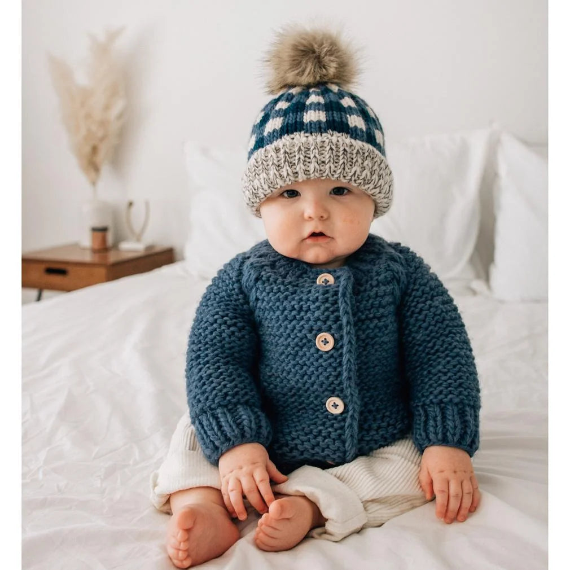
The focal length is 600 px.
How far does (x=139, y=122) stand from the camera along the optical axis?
2625 millimetres

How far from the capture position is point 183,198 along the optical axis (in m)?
2.62

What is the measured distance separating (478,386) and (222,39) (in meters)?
1.94

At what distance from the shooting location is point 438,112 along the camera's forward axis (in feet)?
6.93

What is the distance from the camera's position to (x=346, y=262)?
93cm

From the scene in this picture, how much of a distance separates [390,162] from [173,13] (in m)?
1.19

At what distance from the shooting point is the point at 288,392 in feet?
2.84

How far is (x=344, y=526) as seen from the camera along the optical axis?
729mm

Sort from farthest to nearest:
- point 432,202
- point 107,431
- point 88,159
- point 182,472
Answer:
point 88,159, point 432,202, point 107,431, point 182,472

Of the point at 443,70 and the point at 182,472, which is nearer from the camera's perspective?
the point at 182,472

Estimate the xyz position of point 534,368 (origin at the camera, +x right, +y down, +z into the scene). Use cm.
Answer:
(53, 18, 128)

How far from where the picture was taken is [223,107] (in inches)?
95.2

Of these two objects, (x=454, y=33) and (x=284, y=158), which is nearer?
(x=284, y=158)

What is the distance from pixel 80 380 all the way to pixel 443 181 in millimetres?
1244

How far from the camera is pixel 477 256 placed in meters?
2.02

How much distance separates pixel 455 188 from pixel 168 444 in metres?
1.30

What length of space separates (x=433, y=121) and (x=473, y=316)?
2.77ft

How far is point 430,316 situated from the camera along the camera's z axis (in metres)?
0.87

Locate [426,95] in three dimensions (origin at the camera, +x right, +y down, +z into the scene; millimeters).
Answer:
(498, -665, 2105)

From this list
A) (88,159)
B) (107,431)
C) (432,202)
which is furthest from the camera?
(88,159)

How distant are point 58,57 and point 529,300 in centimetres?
226

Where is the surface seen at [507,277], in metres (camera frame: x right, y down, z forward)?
(0.66, -0.02, 1.77)

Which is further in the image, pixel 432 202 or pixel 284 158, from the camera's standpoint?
pixel 432 202
